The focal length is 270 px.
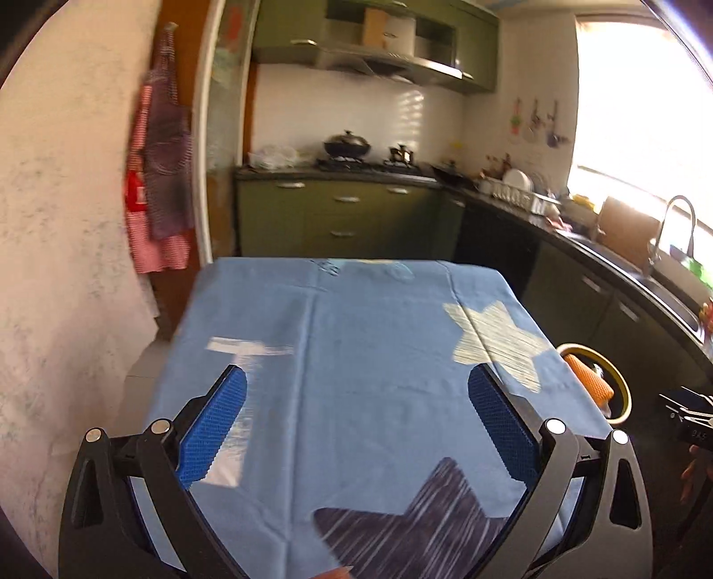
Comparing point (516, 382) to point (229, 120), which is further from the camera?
point (229, 120)

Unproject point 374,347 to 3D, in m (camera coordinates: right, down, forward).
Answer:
(0.027, 0.071, 0.361)

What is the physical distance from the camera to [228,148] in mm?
1162

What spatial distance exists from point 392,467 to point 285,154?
6.055 ft

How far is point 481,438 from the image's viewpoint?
9.55 inches

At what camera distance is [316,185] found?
147.2 cm

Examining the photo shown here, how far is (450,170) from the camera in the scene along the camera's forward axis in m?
1.686

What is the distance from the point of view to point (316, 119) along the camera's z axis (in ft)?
5.516

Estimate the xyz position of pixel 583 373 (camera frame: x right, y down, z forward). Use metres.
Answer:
(0.448, 0.155, 0.377)

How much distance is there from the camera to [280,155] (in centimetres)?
159.5

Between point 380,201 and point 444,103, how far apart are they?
1.170m

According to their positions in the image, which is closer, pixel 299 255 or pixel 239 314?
pixel 239 314

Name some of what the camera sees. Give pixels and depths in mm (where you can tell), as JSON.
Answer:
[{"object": "blue cloth", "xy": [356, 338], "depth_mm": 373}, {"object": "bin", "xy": [597, 382]}]

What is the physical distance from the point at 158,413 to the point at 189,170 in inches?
35.52

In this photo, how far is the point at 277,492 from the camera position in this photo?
0.599 ft

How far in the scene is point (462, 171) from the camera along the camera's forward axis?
168.7 cm

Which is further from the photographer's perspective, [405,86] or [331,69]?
[405,86]

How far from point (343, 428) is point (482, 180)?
1.756m
